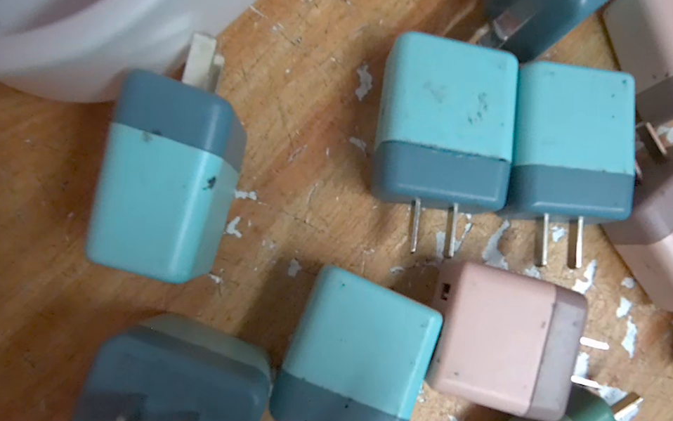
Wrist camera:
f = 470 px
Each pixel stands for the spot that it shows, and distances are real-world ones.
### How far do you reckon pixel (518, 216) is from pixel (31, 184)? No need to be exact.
roughly 155 mm

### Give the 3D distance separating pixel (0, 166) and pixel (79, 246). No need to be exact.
roughly 31 mm

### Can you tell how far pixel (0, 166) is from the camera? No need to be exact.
roughly 156 mm

